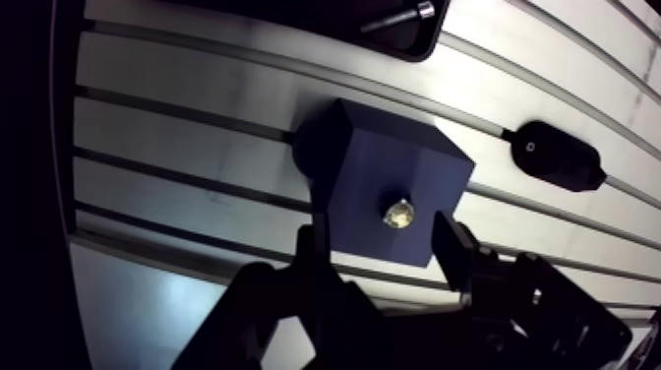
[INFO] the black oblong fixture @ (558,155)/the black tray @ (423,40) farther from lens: The black oblong fixture.
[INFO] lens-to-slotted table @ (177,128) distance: 10 inches.
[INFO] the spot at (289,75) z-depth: 10 inches.
